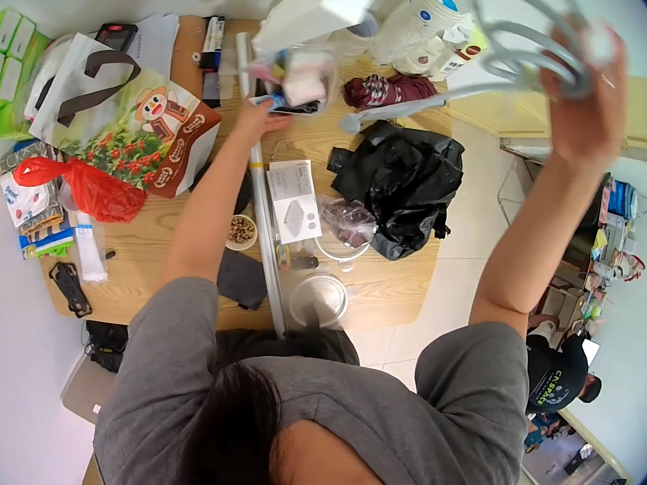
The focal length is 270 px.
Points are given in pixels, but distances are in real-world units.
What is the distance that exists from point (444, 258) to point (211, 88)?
1806mm

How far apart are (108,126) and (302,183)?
38.7cm

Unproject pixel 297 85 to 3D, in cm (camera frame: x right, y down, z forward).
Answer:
(-4.1, -28.5, 43.5)

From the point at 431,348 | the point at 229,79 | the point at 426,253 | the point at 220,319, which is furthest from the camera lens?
the point at 426,253

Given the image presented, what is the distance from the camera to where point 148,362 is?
0.181 meters

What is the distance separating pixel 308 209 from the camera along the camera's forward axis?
56.3 centimetres

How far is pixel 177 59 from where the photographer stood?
1.405ft

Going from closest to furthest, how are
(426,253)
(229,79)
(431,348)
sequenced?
(431,348)
(229,79)
(426,253)

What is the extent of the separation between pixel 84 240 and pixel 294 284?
1.851 ft

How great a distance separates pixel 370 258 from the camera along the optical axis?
67.5cm

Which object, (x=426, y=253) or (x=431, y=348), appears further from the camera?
(x=426, y=253)

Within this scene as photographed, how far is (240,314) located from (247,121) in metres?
0.453

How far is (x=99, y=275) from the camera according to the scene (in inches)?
20.42

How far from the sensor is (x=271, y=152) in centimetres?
56.4

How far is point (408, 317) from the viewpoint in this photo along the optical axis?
80.7cm

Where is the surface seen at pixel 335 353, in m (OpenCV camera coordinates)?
(0.029, 0.233, 0.539)

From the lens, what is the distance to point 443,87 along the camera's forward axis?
24.21 inches

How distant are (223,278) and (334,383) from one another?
0.457 meters

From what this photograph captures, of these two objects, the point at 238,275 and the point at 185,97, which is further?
the point at 238,275

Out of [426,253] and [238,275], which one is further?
[426,253]

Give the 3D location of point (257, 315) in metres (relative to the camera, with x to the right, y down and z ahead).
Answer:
(-0.162, 0.182, 0.652)

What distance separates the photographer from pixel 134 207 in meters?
0.507

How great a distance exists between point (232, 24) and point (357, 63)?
31.2 centimetres
